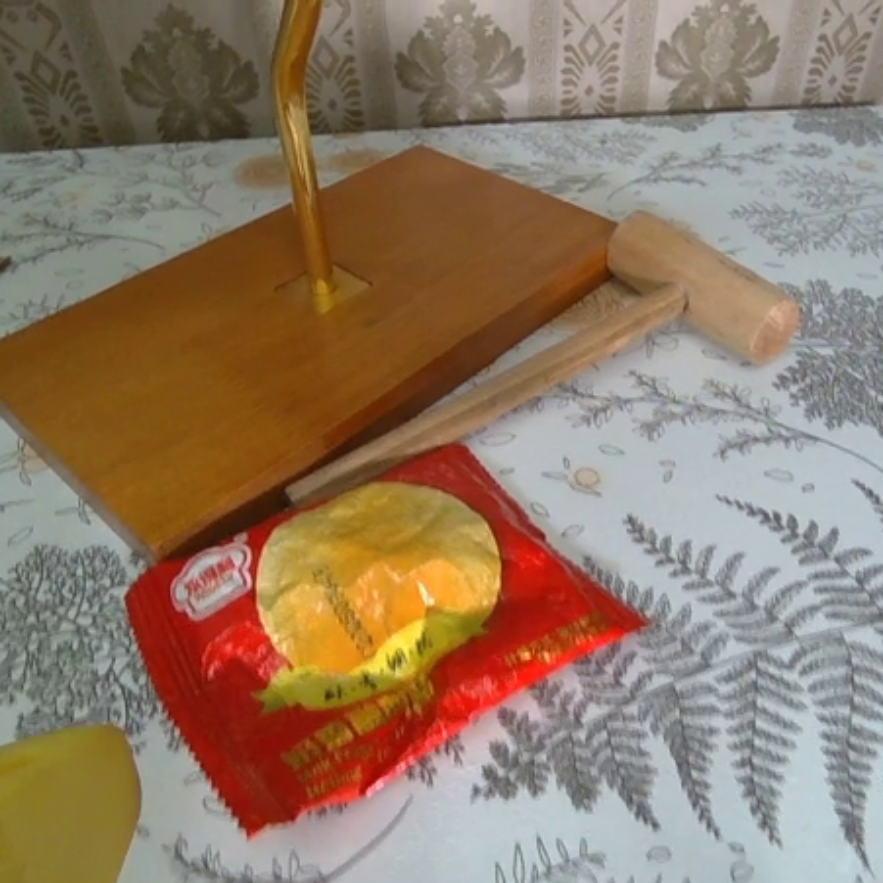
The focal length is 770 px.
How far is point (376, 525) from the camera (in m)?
0.198
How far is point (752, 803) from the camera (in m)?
0.166
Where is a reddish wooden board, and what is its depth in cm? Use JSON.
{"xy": [286, 333], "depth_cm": 25.6}
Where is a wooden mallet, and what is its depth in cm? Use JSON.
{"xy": [699, 304], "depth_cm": 26.8}
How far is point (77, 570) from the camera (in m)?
0.211
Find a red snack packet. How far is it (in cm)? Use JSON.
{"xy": [365, 605], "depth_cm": 18.5}
